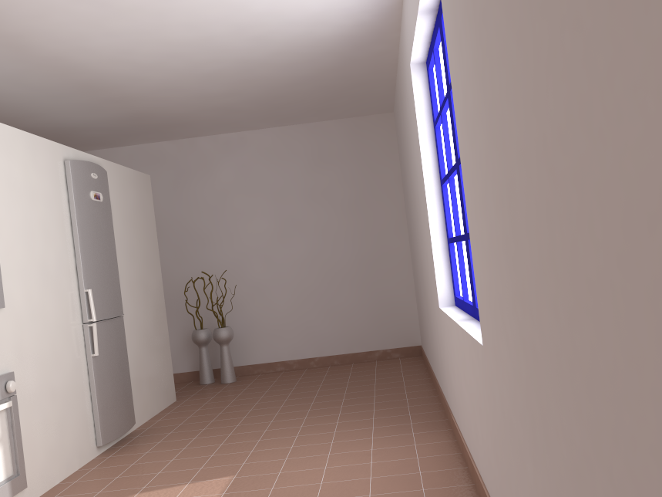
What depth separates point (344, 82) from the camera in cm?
561

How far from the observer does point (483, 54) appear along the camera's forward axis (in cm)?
163

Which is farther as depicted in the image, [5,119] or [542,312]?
[5,119]

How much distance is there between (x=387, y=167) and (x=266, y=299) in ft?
6.03

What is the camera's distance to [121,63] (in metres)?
4.53

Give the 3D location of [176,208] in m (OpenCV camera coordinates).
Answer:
(-1.60, -0.41, 7.15)

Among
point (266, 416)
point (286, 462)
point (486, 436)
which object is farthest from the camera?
point (266, 416)

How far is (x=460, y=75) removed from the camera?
2047 millimetres

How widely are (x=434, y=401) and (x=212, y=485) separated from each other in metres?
1.82

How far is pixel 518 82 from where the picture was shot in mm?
1304

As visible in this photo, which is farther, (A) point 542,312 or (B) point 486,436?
(B) point 486,436

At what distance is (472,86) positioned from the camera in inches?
72.7

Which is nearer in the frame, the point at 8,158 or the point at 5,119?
the point at 8,158

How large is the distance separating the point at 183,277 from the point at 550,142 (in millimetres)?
6324

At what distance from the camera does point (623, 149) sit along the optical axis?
0.80m

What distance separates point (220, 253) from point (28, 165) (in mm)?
3222

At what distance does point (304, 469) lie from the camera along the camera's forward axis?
3530 mm

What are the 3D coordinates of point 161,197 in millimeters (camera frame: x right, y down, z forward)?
(-1756, -531, 7164)

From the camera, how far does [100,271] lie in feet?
15.2

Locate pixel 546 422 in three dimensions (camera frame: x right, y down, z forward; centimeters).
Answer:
(45, 36, 140)

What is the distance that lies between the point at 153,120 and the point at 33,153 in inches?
88.0

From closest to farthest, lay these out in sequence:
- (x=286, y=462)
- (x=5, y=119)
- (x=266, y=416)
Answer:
(x=286, y=462), (x=266, y=416), (x=5, y=119)

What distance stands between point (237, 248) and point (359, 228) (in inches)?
50.1
